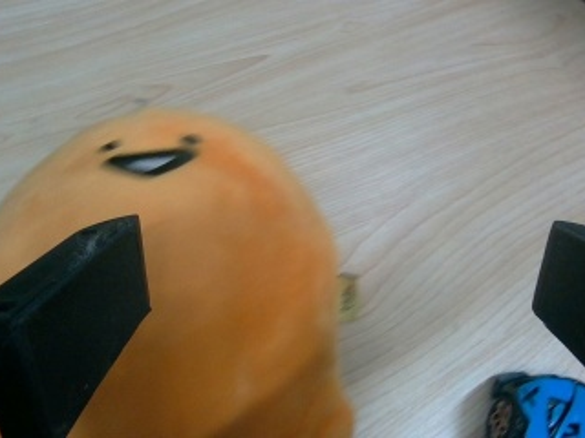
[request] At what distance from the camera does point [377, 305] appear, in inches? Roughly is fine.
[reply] Close to 8 in.
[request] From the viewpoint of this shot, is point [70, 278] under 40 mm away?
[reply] no
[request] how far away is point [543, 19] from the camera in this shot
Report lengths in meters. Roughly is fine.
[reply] 0.32 m.
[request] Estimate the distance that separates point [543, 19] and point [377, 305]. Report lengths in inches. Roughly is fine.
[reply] Around 12 in, point to point.
